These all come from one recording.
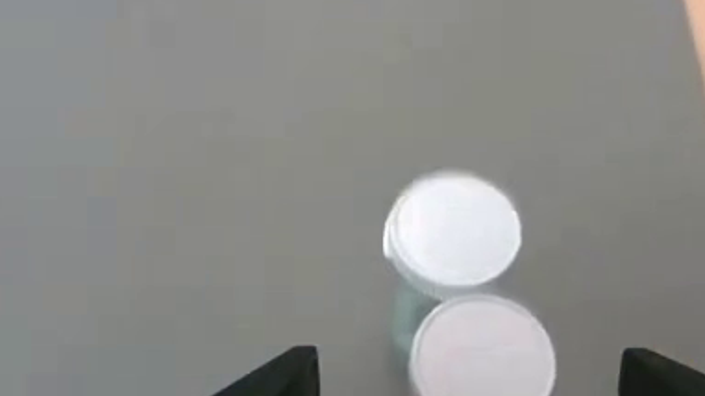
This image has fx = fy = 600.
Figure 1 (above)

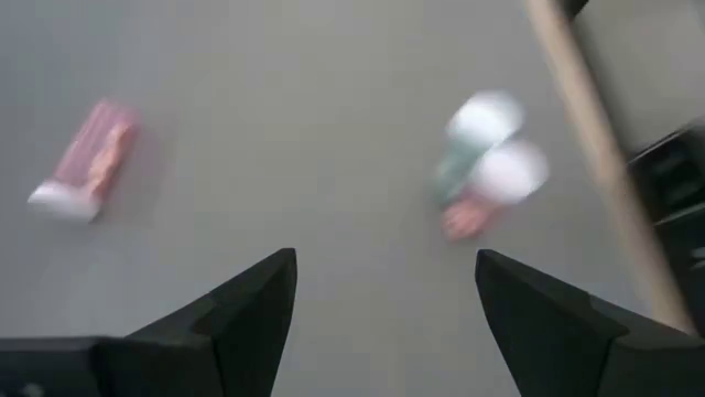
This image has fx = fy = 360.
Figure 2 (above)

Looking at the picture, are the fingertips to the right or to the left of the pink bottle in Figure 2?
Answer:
right
